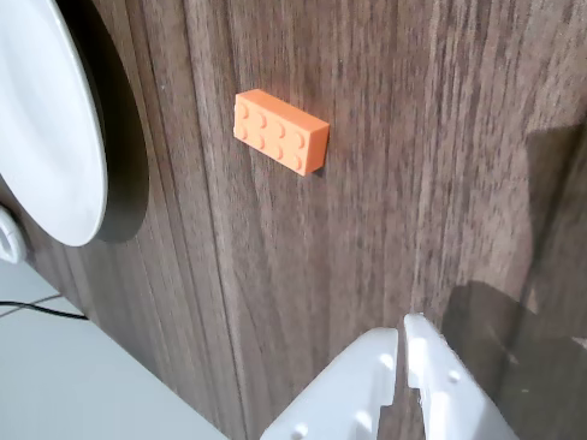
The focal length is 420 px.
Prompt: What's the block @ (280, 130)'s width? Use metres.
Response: Around 0.020 metres.

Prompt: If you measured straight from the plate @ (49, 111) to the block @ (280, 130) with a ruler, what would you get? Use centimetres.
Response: Around 19.9 centimetres.

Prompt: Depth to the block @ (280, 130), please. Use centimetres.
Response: Around 14.2 centimetres.

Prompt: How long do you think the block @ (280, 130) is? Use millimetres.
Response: Around 37 millimetres.

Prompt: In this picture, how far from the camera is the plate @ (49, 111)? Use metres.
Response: Around 0.257 metres.

